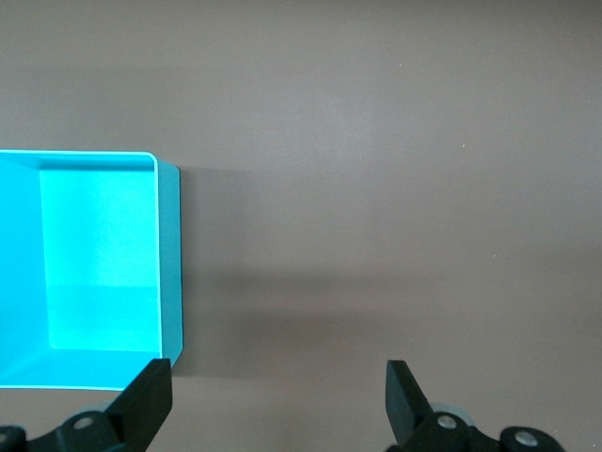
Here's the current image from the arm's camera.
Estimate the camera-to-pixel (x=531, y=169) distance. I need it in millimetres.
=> The depth is 546 mm.
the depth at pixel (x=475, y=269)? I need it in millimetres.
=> Around 565 mm.
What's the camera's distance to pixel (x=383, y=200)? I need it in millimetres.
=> I'd say 557 mm.
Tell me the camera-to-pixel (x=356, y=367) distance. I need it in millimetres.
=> Somewhere near 589 mm.
